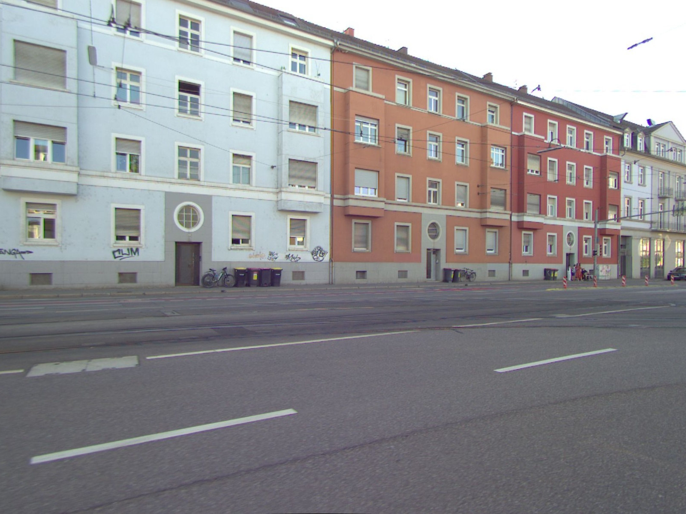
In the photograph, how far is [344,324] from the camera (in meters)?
9.19

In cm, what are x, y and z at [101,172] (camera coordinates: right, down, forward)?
(-1180, -398, 2008)

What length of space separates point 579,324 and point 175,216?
759 inches

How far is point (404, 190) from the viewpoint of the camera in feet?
102

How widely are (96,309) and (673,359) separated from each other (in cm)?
1290

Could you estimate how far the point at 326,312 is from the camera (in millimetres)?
11243

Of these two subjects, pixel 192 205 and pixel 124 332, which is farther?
pixel 192 205

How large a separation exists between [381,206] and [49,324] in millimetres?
22974

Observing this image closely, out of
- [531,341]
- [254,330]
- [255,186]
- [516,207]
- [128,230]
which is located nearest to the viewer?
[531,341]

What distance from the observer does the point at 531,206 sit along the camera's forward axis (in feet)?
126

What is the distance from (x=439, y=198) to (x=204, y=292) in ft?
65.3

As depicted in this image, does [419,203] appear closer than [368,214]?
No

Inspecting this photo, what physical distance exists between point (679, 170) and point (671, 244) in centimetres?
931

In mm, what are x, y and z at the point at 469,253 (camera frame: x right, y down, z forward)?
(10135, -260, 34586)

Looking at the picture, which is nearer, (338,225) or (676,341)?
(676,341)

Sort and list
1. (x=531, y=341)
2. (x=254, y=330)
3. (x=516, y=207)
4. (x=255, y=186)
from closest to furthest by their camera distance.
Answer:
1. (x=531, y=341)
2. (x=254, y=330)
3. (x=255, y=186)
4. (x=516, y=207)

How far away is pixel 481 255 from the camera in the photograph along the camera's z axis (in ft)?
116

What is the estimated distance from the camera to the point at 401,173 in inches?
1204

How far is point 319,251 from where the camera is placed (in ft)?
88.6

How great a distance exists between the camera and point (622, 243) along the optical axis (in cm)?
4897

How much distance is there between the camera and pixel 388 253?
2996 cm

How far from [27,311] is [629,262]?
2182 inches

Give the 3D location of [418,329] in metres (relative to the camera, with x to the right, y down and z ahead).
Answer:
(1.51, 1.41, 8.62)
